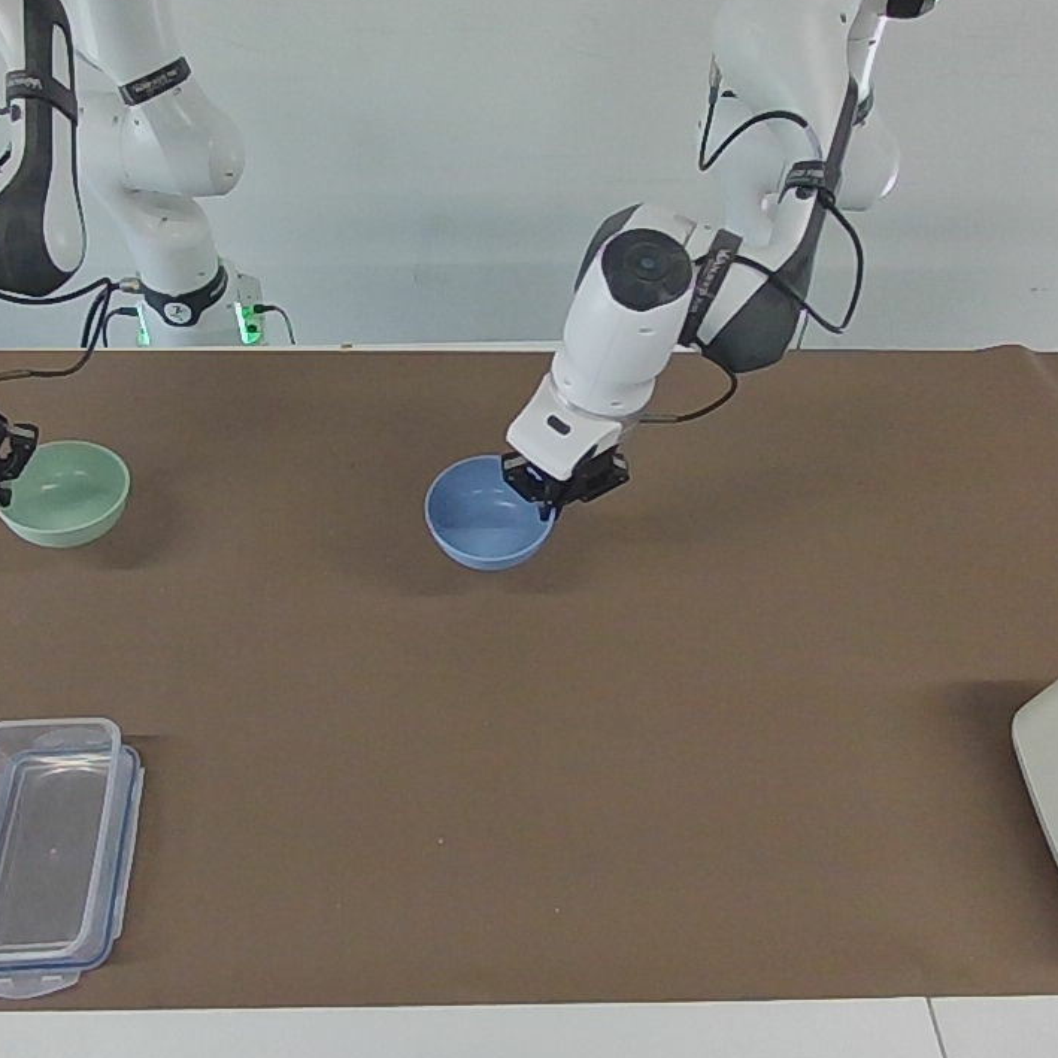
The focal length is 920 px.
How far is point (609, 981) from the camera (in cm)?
79.5
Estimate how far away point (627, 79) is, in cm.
159.8
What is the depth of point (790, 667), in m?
0.98
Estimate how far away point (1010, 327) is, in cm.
211.4
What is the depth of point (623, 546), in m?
1.07
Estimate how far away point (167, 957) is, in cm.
80.4
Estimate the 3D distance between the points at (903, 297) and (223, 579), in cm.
168.3
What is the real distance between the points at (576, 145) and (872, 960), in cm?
140.8
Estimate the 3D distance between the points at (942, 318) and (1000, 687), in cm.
136.8
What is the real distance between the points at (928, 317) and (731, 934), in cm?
169.6
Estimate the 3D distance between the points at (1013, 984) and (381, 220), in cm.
156.6
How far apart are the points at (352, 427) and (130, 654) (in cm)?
39.0
